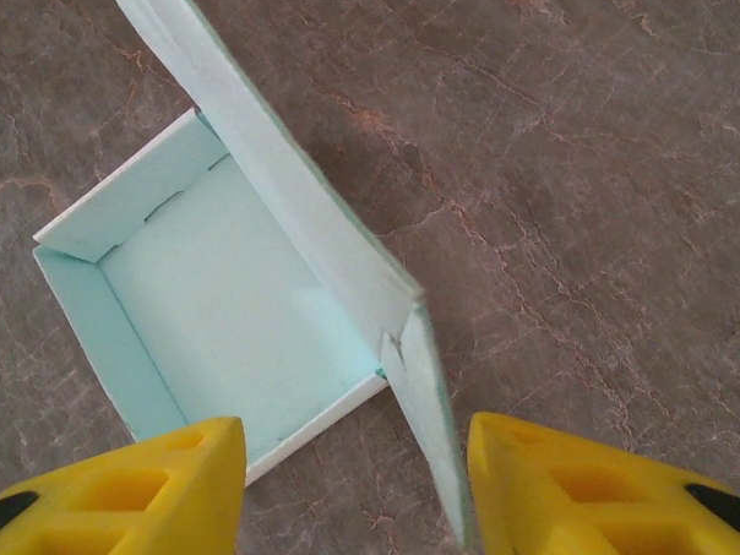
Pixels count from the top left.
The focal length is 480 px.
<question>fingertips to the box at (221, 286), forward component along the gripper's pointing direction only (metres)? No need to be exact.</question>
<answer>0.15 m.</answer>
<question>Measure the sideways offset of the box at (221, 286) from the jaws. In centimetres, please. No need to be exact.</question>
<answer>7 cm to the left.</answer>
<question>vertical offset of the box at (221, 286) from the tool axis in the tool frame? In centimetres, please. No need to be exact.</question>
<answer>5 cm down.</answer>
